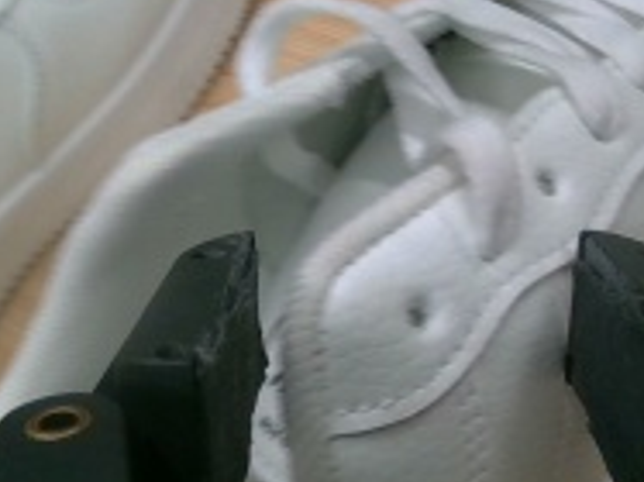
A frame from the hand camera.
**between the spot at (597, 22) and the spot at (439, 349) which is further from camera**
I think the spot at (597, 22).

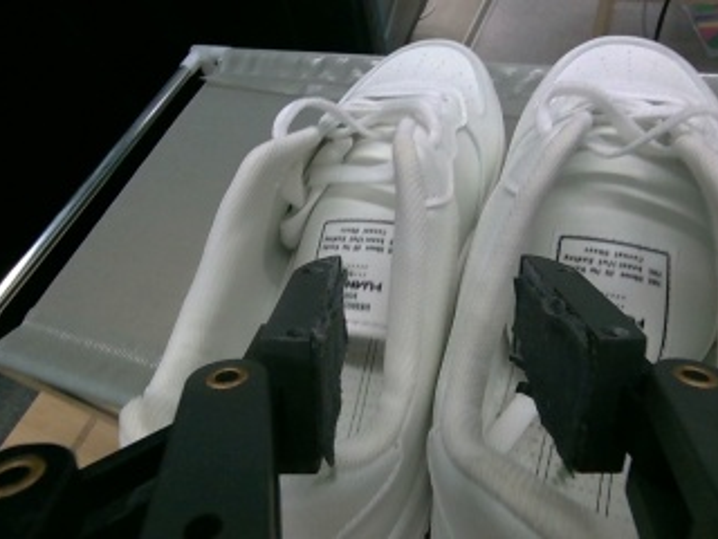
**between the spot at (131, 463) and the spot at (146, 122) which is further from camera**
I think the spot at (146, 122).

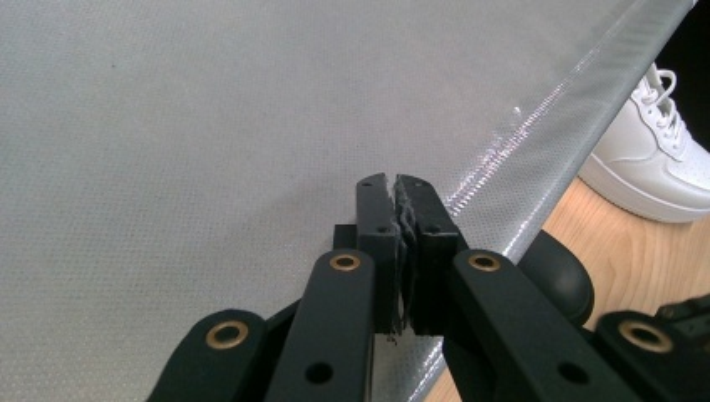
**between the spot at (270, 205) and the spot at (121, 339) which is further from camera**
I think the spot at (270, 205).

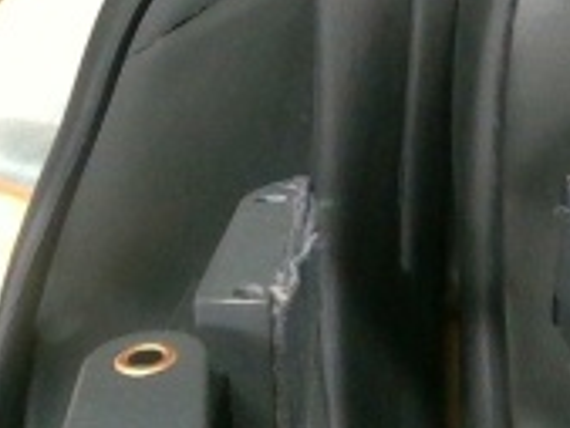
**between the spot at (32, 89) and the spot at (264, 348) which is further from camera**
I think the spot at (32, 89).

